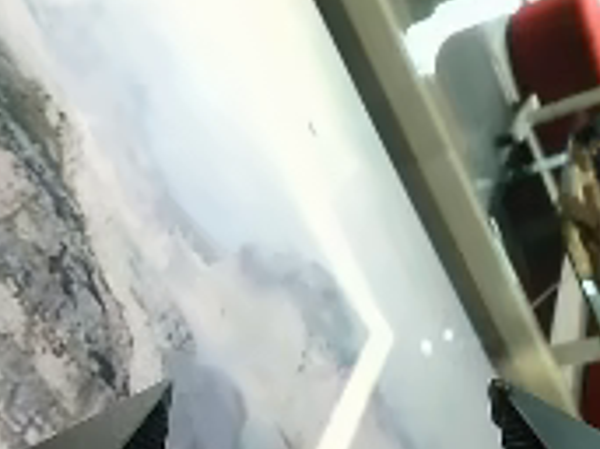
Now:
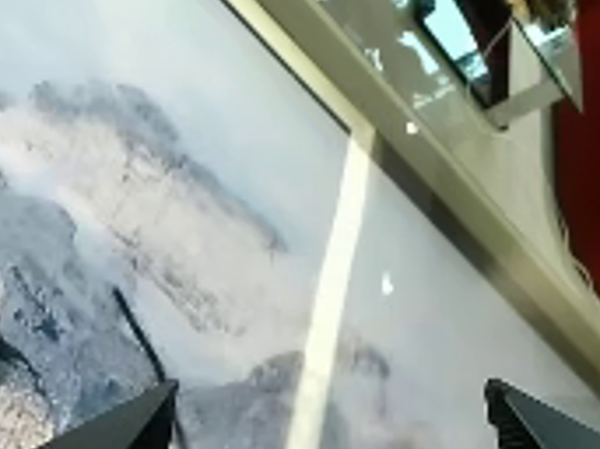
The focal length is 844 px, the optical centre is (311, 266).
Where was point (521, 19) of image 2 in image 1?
[581, 274]
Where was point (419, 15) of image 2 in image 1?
hidden
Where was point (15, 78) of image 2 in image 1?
[225, 223]
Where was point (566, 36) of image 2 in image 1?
out of view
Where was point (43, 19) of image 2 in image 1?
[261, 167]
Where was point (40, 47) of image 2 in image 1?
[252, 195]
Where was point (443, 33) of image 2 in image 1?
hidden
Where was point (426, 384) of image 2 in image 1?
out of view
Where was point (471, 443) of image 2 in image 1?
out of view
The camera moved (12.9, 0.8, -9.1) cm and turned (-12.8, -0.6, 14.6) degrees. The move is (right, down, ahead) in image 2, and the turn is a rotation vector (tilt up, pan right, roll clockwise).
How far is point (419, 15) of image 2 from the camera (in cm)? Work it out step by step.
In image 1: hidden, so can't triangulate
Estimated depth: about 282.8 cm
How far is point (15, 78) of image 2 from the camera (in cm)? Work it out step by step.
In image 1: (225, 223)
Lens distortion: small
With the camera's turn undone = (225, 223) rotated by (12.8, 0.6, -14.6) degrees = (198, 54)
Disparity in x = 198 - 15 = 183 px
Pixels from centre = 198 - 311 = -113 px
Depth = (focal length * move right - pixels from centre * move ahead) / disparity = (844 * 12.9 - (-113) * (-9.1)) / 183 = (10887.6 - 1028.3) / 183 = 9859.3 / 183 = 53.9 cm
